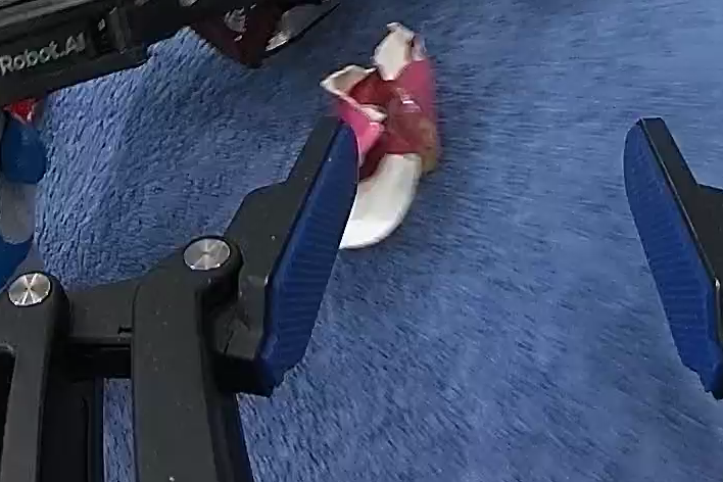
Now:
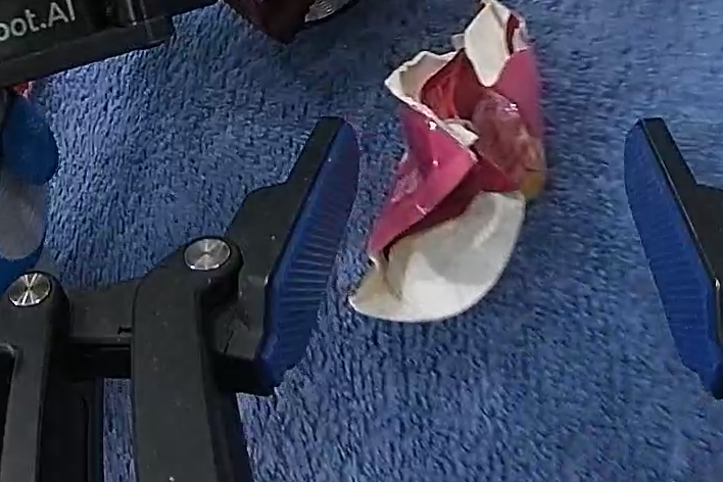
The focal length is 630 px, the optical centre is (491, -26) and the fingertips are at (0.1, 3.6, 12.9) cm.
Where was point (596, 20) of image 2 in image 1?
[479, 42]
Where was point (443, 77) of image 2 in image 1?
[364, 83]
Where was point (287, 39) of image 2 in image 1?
[255, 64]
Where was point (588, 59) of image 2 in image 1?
[472, 70]
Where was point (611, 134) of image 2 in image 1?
[485, 121]
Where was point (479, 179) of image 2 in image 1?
[384, 147]
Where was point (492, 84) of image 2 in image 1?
[395, 85]
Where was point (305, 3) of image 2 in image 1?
[267, 36]
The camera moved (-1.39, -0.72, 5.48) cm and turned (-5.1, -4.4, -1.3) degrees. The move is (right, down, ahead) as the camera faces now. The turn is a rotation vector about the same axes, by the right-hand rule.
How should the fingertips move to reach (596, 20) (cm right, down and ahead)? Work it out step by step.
Same point in image 1: (479, 42)
Lens distortion: small
With the camera's turn undone = (479, 42) rotated by (5.1, 4.4, 1.3) degrees = (526, -14)
Parallax in x = 526 - 596 = -70 px
Pixels from centre = 526 - 491 = 35 px
Depth = (focal length * move right - pixels from centre * move ahead) / parallax = (630 * (-1.39) - 35 * 5.48) / (-70) = (-875.7 - 191.8) / (-70) = -1067.5 / (-70) = 15.2 cm
Right of the camera = (x - centre x) * depth / focal length = (596 - 491) * 15.2 / 630 = 2.5 cm
Down from the camera = (y - centre y) * depth / focal length = (20 - (-26)) * 15.2 / 630 = 1.1 cm
Offset = (right, down, depth) - fingertips = (2.5, 1.1, 15.2) - (0.1, 3.6, 12.9) = (2.4, -2.5, 2.3) cm
Would closing now pinch that exact spot? no
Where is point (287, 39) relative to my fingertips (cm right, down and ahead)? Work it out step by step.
Same point in image 1: (255, 64)
Lens distortion: too large to triangulate
Estimated depth ~ 16.7 cm
Right of the camera ~ -5.6 cm
Down from the camera ~ 1.8 cm
Offset = (right, down, depth) - fingertips = (-5.6, 1.8, 16.7) - (0.1, 3.6, 12.9) = (-5.7, -1.8, 3.8) cm
Would closing now pinch that exact spot? no
